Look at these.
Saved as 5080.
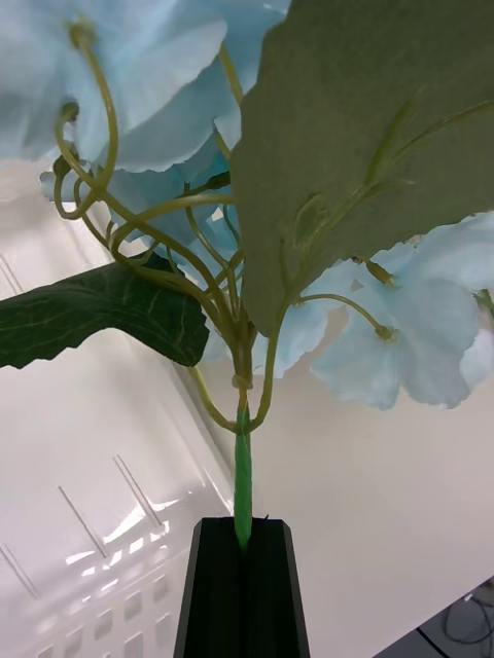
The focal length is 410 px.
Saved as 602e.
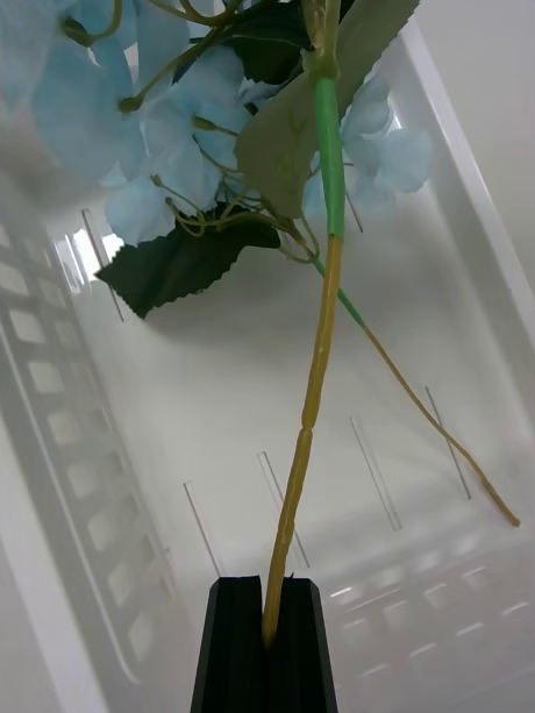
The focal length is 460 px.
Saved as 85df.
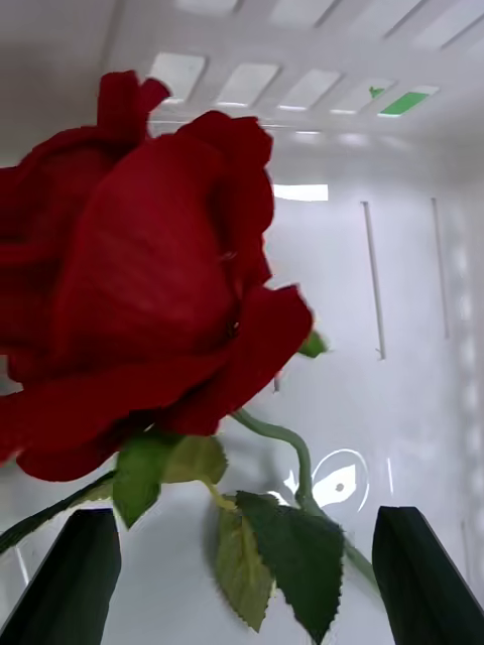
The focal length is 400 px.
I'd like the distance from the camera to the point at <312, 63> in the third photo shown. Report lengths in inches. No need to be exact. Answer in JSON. {"result_in": 5}
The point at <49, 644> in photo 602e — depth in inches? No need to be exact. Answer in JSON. {"result_in": 7}
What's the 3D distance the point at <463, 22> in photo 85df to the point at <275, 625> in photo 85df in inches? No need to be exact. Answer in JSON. {"result_in": 9}
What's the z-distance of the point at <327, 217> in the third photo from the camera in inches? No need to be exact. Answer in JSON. {"result_in": 7}
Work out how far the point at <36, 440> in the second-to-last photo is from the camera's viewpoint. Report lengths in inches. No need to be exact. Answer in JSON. {"result_in": 7}
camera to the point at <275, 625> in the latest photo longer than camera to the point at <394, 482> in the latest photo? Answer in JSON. {"result": false}
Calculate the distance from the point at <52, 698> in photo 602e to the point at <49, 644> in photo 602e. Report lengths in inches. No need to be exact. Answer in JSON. {"result_in": 6}
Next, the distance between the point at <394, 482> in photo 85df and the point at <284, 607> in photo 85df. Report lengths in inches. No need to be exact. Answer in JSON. {"result_in": 3}
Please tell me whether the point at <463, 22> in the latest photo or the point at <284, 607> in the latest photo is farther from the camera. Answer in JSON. {"result": "point at <284, 607> in the latest photo"}
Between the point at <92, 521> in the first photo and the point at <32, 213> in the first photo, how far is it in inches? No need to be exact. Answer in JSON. {"result_in": 10}
